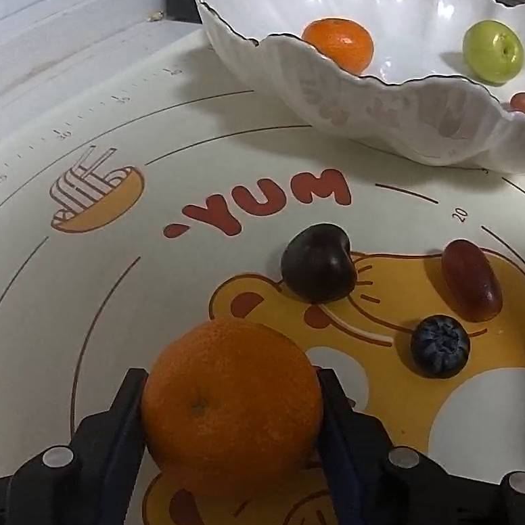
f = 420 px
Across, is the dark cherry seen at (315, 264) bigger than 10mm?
yes
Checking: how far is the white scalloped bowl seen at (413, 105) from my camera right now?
approximately 132mm
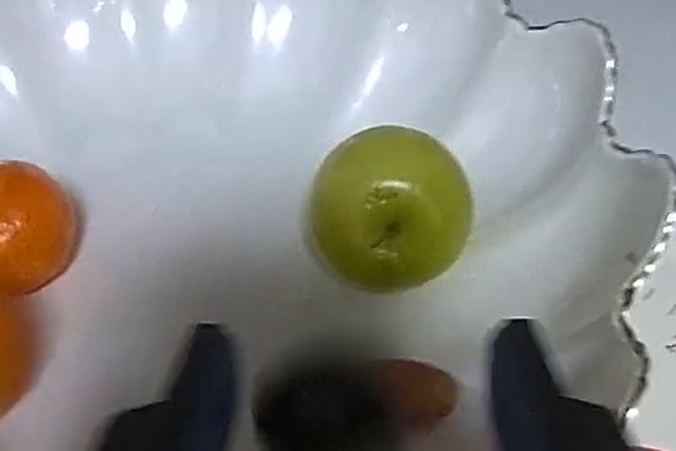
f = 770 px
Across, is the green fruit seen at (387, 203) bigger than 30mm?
yes
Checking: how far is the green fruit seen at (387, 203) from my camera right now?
approximately 213mm
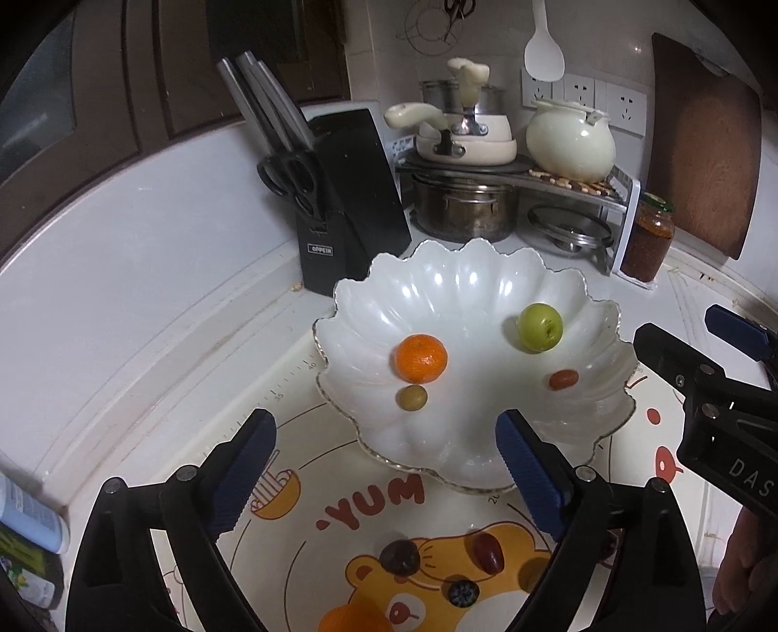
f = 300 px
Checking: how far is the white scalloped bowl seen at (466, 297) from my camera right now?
approximately 342mm
